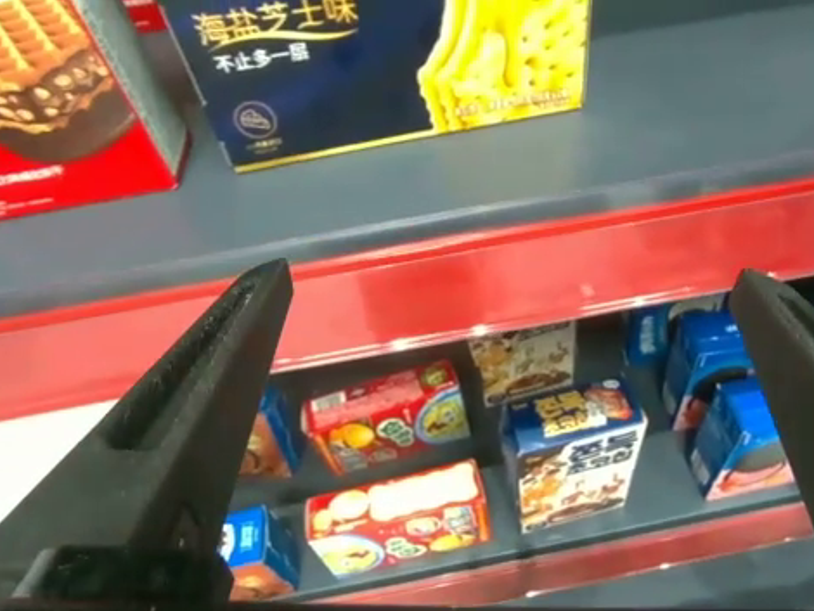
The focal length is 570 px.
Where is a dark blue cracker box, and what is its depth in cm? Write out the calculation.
Location: (380, 68)
Endpoints: (194, 85), (584, 85)
Size in pixels = 584 − 194 = 390 px
Physical size ≈ 16.3 cm
Distance = focal length × physical size / size in pixels = 570 × 16.3 / 390 = 23.8 cm
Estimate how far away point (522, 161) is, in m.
0.242
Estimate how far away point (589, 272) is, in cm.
22.5
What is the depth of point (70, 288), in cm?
21.8
